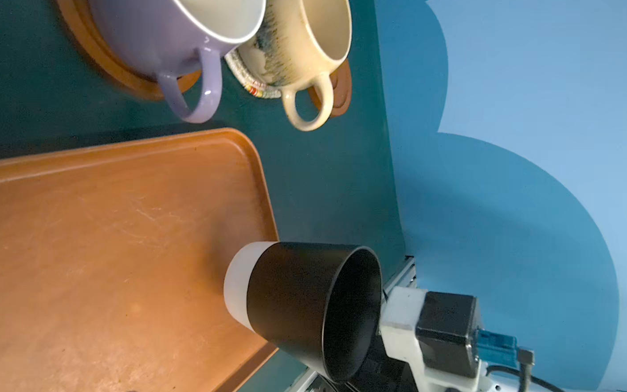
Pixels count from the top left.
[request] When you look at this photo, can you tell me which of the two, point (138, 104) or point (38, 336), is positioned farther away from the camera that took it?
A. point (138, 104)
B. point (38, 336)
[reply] A
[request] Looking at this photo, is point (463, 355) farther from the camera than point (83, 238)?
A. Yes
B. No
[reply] B
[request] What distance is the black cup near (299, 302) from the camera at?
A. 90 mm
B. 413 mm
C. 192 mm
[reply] C
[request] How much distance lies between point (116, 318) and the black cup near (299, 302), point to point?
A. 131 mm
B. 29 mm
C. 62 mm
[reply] A
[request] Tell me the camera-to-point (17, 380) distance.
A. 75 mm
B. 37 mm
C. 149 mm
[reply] C
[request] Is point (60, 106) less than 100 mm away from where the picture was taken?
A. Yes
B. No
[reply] B
